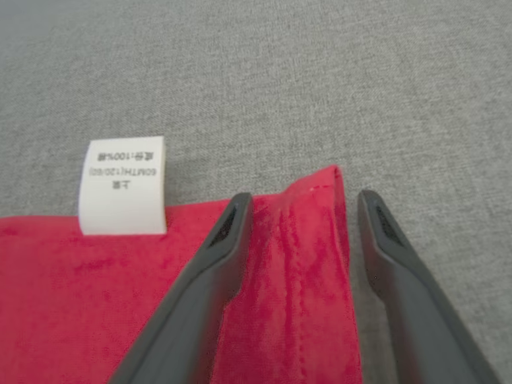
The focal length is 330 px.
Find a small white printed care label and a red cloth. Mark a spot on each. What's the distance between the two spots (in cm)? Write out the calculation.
Small white printed care label: at (121, 190), depth ~ 10.1 cm
Red cloth: at (18, 300), depth ~ 10.4 cm
Difference in the image plane ~ 5.2 cm
Depth difference = 10.4 - 10.1 = 0.3 cm
Distance = sqrt(difference in the image plane**2 + depth difference**2) = sqrt(5.2**2 + 0.3**2) = 5.2 cm
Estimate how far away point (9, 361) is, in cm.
9.6
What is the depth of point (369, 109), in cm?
12.4
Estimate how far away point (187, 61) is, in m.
0.156
